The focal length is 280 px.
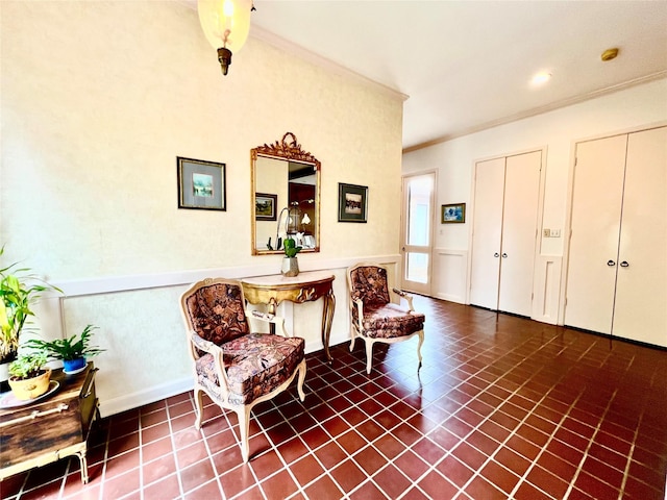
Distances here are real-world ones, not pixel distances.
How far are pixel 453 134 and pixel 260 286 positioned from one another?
429 cm

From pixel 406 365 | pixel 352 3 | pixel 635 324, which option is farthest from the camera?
pixel 635 324

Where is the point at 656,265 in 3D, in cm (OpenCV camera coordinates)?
(349, 16, 300)

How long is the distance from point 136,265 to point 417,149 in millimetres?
5071

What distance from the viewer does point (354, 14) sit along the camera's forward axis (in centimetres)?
214

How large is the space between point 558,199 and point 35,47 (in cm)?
516

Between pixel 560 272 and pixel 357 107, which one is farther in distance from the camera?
pixel 560 272

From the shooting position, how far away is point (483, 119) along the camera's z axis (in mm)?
4121

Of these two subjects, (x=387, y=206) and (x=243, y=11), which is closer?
(x=243, y=11)

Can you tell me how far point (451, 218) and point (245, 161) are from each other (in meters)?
3.80

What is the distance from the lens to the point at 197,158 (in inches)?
83.4

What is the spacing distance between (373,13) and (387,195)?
5.90 feet

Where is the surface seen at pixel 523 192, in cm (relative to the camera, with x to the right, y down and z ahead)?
(273, -83, 398)

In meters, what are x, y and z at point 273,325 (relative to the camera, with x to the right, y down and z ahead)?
(-0.51, 0.64, 2.34)

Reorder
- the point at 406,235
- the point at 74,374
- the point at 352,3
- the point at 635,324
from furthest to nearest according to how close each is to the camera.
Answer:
the point at 406,235, the point at 635,324, the point at 352,3, the point at 74,374

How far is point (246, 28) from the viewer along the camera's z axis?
1.68m

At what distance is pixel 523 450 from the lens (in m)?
1.61

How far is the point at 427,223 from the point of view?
5328 mm

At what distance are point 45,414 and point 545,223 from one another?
16.7ft

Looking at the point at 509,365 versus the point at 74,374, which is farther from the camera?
the point at 509,365

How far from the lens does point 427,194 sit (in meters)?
5.29

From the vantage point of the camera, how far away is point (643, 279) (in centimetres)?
307

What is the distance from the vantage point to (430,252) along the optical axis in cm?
525
